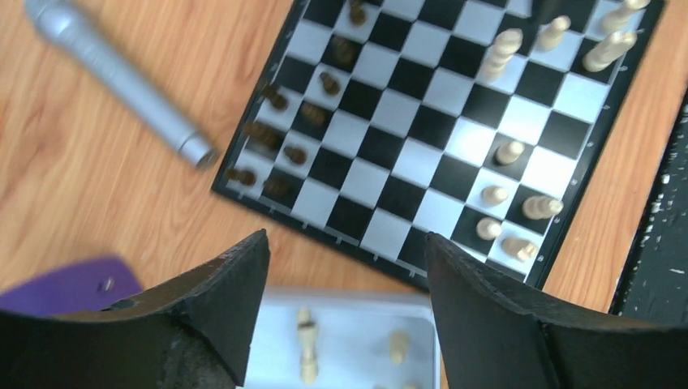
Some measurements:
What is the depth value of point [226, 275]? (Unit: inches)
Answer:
Looking through the camera, point [226, 275] is about 3.7 inches away.
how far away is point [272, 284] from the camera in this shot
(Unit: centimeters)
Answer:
Point [272, 284] appears at a camera distance of 31.3 centimeters.
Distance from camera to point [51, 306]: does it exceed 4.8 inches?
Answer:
Yep
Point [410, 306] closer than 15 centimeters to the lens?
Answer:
Nope
